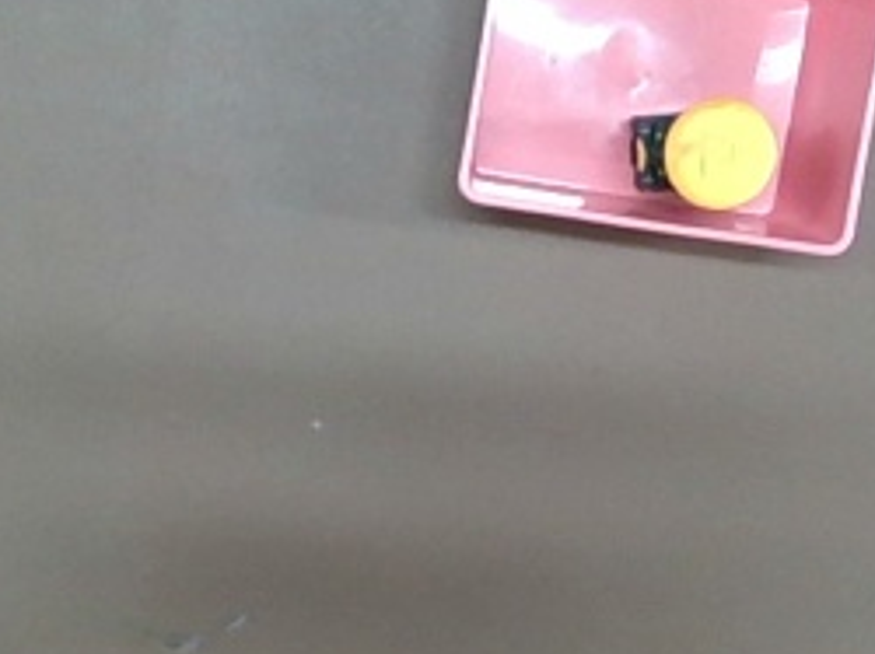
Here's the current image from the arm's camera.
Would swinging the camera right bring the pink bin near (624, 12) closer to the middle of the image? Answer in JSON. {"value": "yes"}
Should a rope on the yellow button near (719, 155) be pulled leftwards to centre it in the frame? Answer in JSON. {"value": "yes"}
